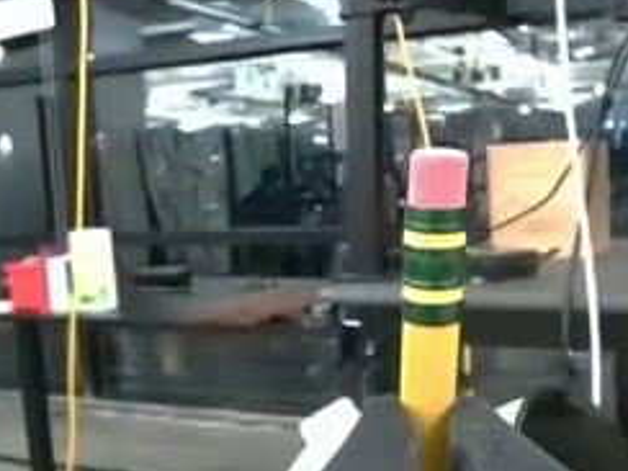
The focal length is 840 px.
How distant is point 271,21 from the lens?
141.68 inches

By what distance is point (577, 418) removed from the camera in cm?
32.4

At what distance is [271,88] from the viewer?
3.597 metres

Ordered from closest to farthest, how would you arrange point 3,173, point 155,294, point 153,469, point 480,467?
point 480,467 → point 155,294 → point 153,469 → point 3,173

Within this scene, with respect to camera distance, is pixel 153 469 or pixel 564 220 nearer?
pixel 564 220

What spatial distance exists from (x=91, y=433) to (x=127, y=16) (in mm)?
1871

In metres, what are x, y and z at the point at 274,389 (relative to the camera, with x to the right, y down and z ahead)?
(-0.167, 0.661, 3.532)

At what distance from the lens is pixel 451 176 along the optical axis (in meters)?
0.099

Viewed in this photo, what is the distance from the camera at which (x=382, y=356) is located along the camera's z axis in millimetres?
1009

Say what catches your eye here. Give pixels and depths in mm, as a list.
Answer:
- green ferrule [436, 266]: 98 mm

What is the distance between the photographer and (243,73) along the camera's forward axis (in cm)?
364.4

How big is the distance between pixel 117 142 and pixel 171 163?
0.998 feet

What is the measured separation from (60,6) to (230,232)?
4.421ft

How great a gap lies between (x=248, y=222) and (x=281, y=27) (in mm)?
838

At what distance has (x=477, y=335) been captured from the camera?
0.879 m

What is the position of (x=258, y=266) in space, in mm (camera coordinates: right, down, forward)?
(-236, 139, 3644)

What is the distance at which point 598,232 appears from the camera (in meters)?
1.157

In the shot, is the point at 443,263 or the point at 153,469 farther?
the point at 153,469
